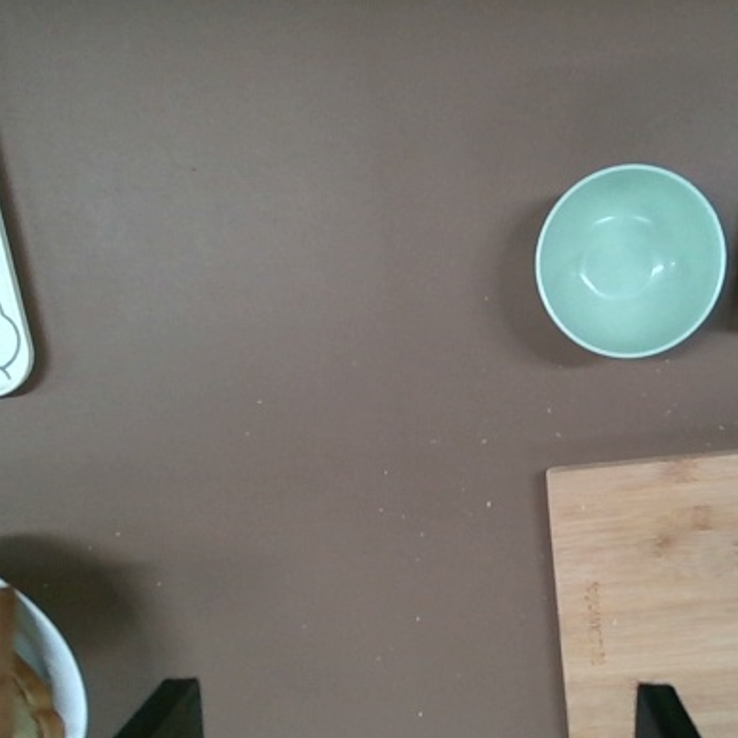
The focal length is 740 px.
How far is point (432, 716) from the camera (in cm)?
58.9
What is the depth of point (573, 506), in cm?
53.7
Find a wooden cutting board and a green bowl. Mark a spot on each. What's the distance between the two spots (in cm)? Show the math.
Wooden cutting board: pixel (712, 573), depth: about 54.1 cm
Green bowl: pixel (632, 257), depth: about 50.0 cm
Gap across the image: about 23.3 cm
Depth gap = 54.1 - 50.0 = 4.1 cm
Distance = sqrt(gap across the image^2 + depth gap^2) = sqrt(23.3^2 + 4.1^2) = 23.7 cm
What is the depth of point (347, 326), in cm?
53.1
